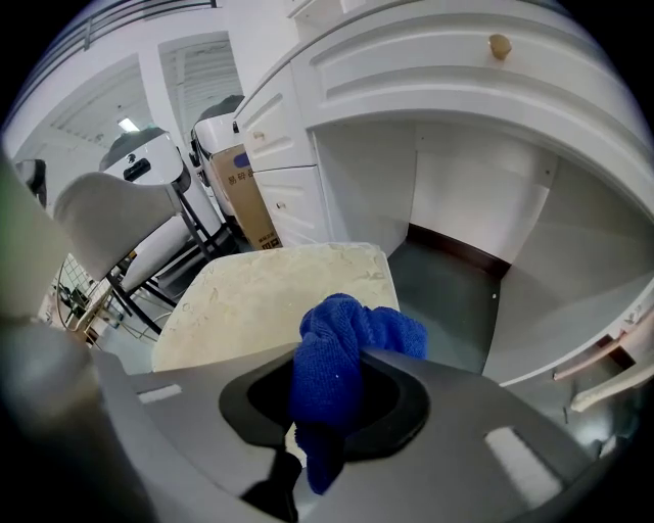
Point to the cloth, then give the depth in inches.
(343,342), 3.1 inches
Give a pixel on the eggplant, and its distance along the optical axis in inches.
There isn't an eggplant in this view.
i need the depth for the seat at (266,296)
around 7.0 inches
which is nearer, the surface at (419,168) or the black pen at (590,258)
I can't spot any black pen.
